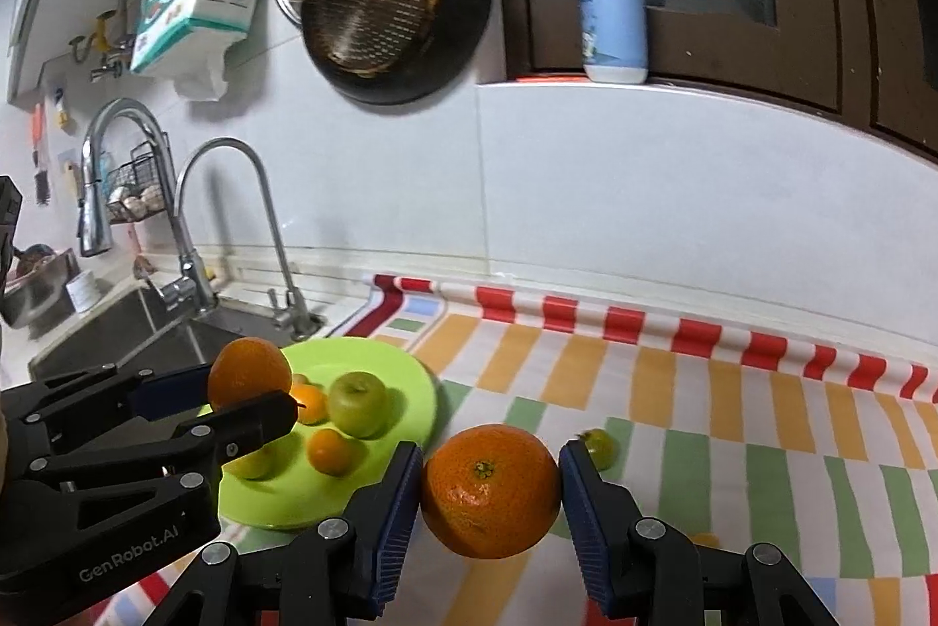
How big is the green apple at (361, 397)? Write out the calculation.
Real span: about 5.1 cm
Endpoints: (361, 371), (361, 439)
Span in the image = 439 - 371 = 68 px
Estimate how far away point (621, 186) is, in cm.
33.9
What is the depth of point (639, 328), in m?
0.380
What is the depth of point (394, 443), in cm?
28.2
